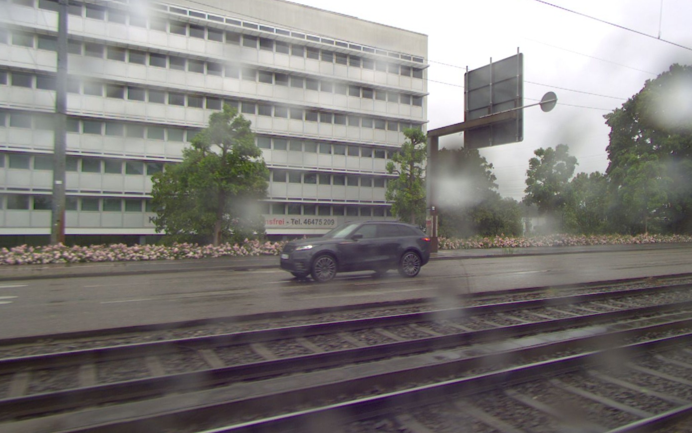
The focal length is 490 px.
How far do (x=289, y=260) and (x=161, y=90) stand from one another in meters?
40.4

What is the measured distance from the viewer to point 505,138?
20.5m

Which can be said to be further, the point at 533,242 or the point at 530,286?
the point at 533,242

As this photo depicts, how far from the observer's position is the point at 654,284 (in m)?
11.8

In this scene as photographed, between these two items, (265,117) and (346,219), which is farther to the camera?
(346,219)

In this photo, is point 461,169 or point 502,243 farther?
point 461,169

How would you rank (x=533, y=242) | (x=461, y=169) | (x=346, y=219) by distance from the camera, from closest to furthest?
(x=533, y=242), (x=461, y=169), (x=346, y=219)

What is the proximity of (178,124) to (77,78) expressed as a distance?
30.4ft

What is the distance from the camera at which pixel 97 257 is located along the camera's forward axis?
19.1m

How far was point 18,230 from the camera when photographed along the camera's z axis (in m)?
50.0

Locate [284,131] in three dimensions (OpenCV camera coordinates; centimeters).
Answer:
(-662, -875, 5295)

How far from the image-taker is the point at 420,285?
12.2 metres

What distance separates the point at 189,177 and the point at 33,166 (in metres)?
30.8

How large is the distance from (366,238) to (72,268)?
9.26 metres

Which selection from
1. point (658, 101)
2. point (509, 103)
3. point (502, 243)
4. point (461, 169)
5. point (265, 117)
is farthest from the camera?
point (265, 117)

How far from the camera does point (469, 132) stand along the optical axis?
2228 centimetres

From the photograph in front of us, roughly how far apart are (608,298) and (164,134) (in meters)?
45.9

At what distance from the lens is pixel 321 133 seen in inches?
2163

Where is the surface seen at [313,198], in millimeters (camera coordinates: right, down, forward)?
(-3552, -1935, 54470)

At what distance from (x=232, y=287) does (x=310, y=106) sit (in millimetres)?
45782

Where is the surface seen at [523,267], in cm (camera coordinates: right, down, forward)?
(586, 163, 1601)

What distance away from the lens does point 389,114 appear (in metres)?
59.5

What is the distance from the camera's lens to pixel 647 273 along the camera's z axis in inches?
531
